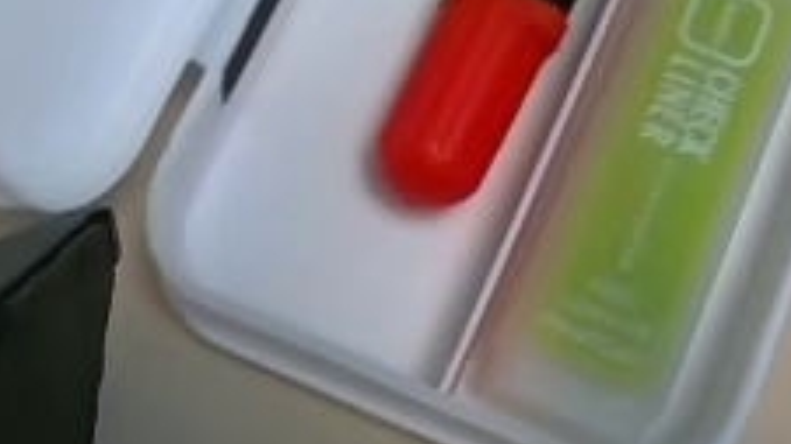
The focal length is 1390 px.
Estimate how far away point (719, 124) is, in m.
0.20
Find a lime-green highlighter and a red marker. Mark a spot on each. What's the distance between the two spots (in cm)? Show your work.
Lime-green highlighter: at (631, 228), depth ≈ 18.9 cm
Red marker: at (498, 26), depth ≈ 19.6 cm
Gap in the image plane ≈ 3.4 cm
Depth gap = 19.6 - 18.9 = 0.7 cm
Total distance = sqrt(gap in the image plane^2 + depth gap^2) = sqrt(3.4^2 + 0.7^2) = 3.5 cm
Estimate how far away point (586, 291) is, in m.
0.19
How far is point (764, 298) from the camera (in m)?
0.19
